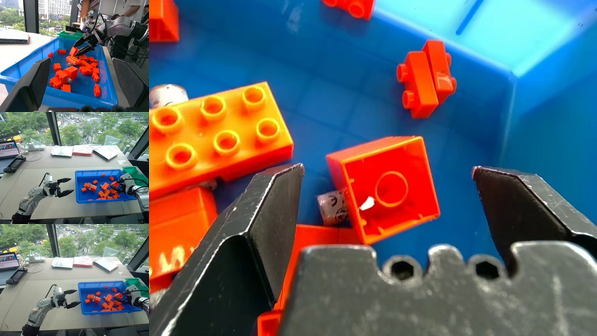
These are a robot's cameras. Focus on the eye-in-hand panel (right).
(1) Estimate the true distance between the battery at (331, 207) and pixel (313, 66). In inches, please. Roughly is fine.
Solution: 3
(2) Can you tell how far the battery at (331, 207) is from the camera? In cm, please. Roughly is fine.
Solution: 12
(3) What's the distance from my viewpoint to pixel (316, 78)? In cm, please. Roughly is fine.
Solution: 15
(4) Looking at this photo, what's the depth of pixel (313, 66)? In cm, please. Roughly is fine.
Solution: 15
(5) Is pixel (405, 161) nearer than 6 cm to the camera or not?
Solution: no
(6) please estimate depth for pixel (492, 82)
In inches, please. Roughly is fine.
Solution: 7
